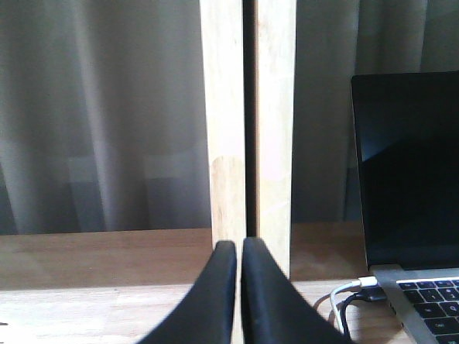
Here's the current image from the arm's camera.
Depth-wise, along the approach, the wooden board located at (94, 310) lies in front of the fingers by twenty-one centimetres.
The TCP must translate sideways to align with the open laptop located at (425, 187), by twenty-one centimetres to the right.
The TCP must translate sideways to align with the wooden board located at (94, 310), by fourteen centimetres to the left.
